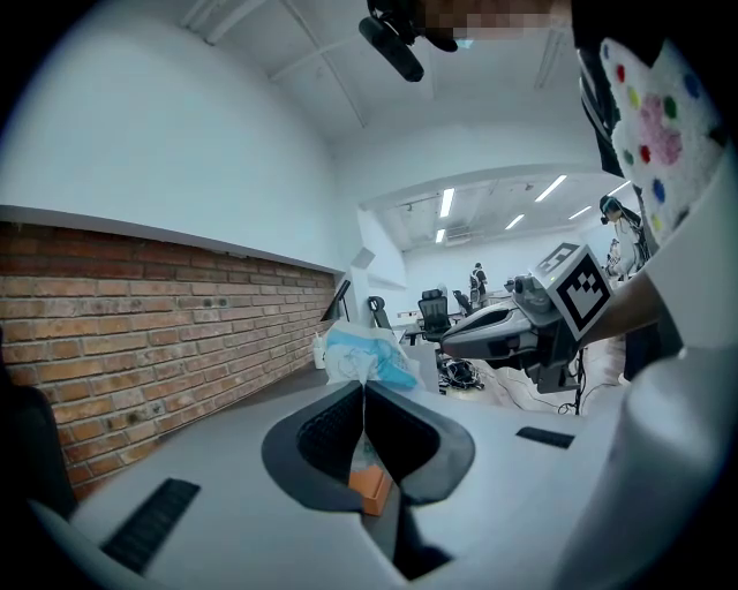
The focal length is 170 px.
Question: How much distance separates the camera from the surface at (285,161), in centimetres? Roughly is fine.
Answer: 98 centimetres or so.

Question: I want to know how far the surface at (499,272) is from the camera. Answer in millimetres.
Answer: Roughly 4770 millimetres from the viewpoint.

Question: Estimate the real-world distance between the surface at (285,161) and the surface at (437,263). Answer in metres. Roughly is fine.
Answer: 5.08 metres

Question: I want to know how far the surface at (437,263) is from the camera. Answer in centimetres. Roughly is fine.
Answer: Somewhere near 522 centimetres.

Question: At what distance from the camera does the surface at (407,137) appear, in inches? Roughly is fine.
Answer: The surface at (407,137) sits about 59 inches away.

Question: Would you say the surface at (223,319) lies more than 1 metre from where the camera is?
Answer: Nope.

